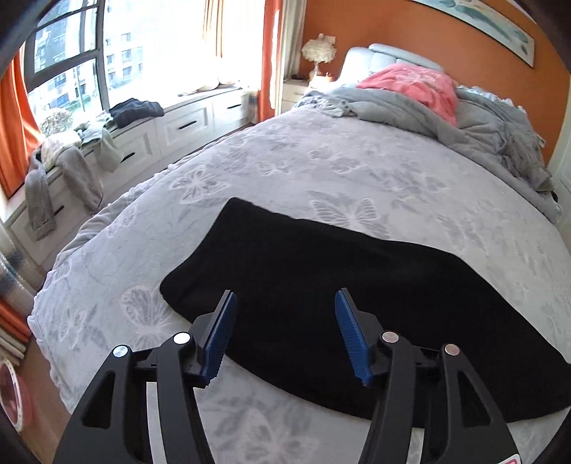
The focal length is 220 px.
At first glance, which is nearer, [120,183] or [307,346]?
[307,346]

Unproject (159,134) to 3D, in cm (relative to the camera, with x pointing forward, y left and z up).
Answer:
(100.5, 72.5, 60.2)

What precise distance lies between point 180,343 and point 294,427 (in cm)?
15.1

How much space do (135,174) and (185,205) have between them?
39.19 inches

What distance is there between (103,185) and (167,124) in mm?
508

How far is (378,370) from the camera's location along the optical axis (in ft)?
0.202

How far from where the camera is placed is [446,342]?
185mm

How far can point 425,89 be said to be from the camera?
778 millimetres

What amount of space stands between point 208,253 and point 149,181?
1.052 ft

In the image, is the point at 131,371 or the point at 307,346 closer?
the point at 131,371

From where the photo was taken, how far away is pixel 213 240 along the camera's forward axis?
0.243 m

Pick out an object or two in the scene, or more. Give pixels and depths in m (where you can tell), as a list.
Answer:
- pink pillow (414,86): 0.803 m
- pale grey butterfly-print cover (321,161): 0.446 m
- crumpled grey blanket (464,121)

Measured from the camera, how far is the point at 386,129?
2.375ft

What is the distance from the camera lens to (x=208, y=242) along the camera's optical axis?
0.792 feet

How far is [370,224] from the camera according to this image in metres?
0.324

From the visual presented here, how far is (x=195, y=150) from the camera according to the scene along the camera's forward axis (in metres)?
1.332

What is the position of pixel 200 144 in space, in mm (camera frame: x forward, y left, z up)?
(1352, 597, 663)

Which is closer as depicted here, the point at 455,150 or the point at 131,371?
the point at 131,371
